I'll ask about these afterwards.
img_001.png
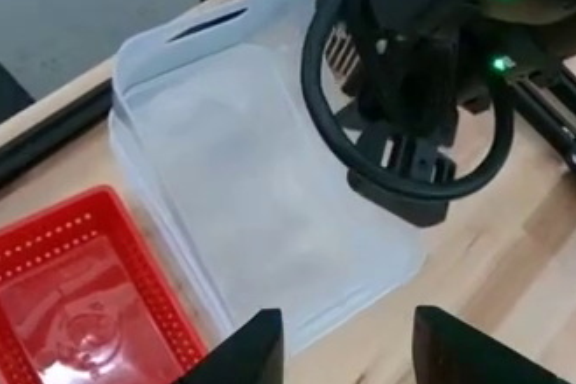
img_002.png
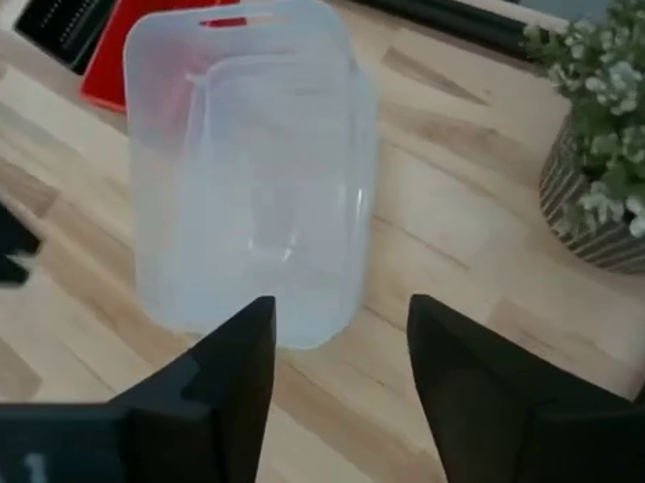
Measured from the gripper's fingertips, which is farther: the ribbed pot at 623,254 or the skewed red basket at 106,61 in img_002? skewed red basket
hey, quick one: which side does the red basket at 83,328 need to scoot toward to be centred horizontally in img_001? right
